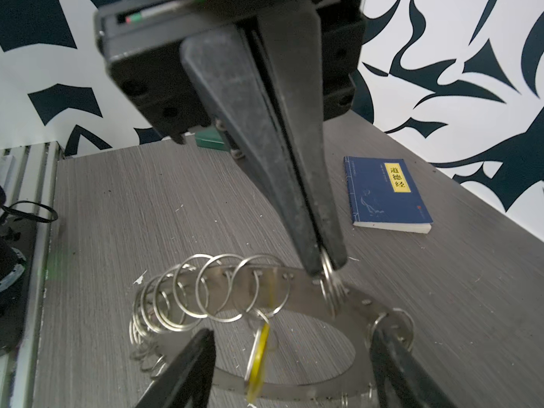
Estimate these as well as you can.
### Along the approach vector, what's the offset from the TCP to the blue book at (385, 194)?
around 14.3 inches

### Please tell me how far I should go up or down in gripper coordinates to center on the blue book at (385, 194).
5.2 inches down

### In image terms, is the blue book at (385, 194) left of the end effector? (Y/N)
N

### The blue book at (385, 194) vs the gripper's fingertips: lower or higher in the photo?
higher

